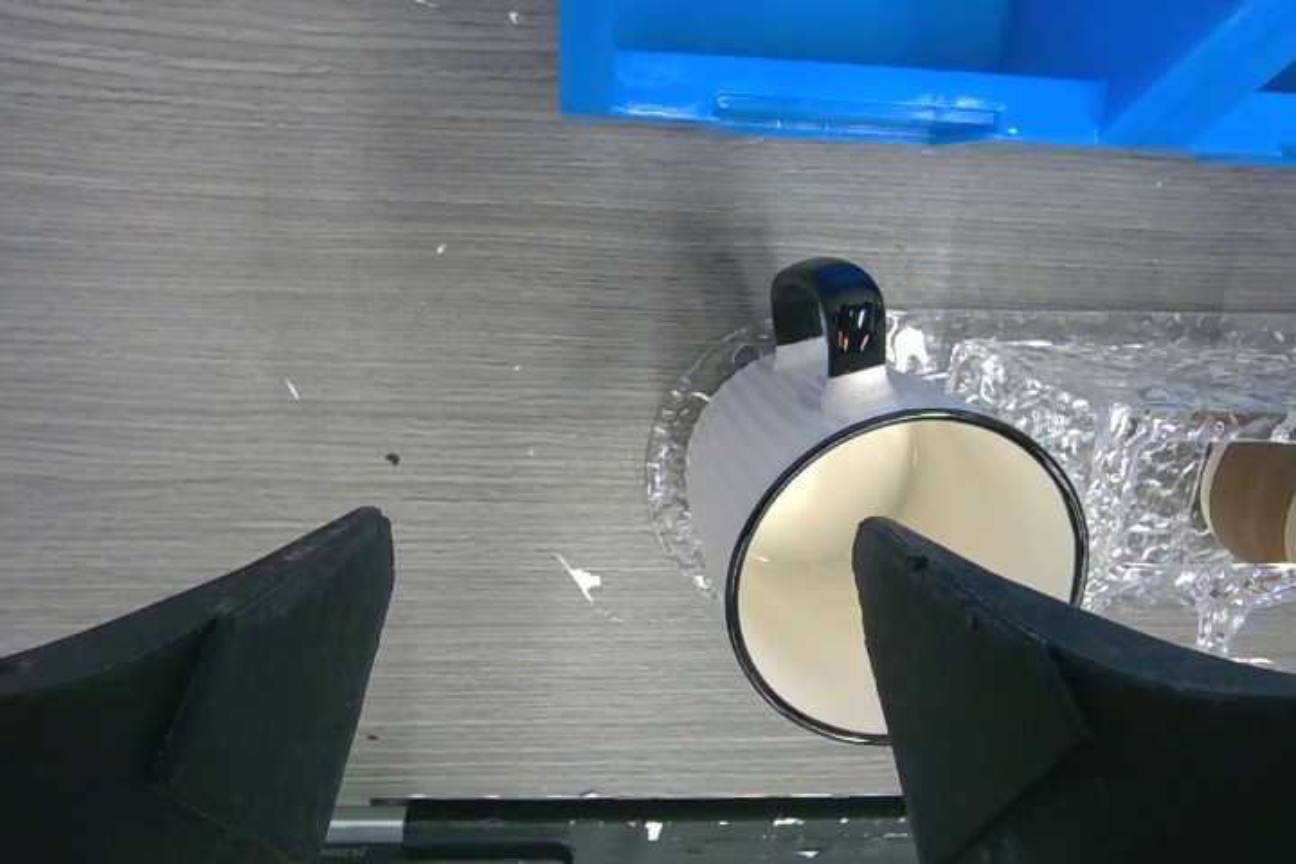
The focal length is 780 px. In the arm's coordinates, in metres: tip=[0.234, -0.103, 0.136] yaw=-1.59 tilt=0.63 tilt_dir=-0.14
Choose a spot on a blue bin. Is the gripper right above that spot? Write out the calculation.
Blue bin: at (1224, 80)
Spot straight below the gripper: (594, 401)
Error right in the picture: about 0.142 m
Error up in the picture: about 0.090 m
Picture right, in the arm's axes = (cos(yaw), sin(yaw)) = (cos(-1.59), sin(-1.59)) = (-0.019, -1.000)
Picture up, in the arm's axes = (-sin(yaw), cos(yaw)) = (1.000, -0.019)
Move = error right * picture right + error up * picture up = 0.142 * (-0.019, -1.000) + 0.090 * (1.000, -0.019) = (0.087, -0.144) m
Goal = tip + move = (0.234, -0.103) + (0.087, -0.144) = (0.321, -0.247) m
Distance to move = sqrt(0.087^2 + (-0.144)^2) = 0.168 m
Lined up (within 0.02 m)? 0.168 >= 0.02, so no
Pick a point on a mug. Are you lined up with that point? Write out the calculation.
Mug: at (837, 441)
Spot straight below the gripper: (594, 401)
Error right in the picture: about 0.050 m
Error up in the picture: about 0.010 m, after correcting for the viewing angle (in raw pixels, the point is below the landing spot)
Picture right, in the arm's axes = (cos(yaw), sin(yaw)) = (cos(-1.59), sin(-1.59)) = (-0.019, -1.000)
Picture up, in the arm's axes = (-sin(yaw), cos(yaw)) = (1.000, -0.019)
Move = error right * picture right + error up * picture up = 0.050 * (-0.019, -1.000) + 0.010 * (1.000, -0.019) = (0.009, -0.050) m
Goal = tip + move = (0.234, -0.103) + (0.009, -0.050) = (0.243, -0.153) m
Distance to move = sqrt(0.009^2 + (-0.050)^2) = 0.051 m
Lined up (within 0.02 m)? 0.051 >= 0.02, so no
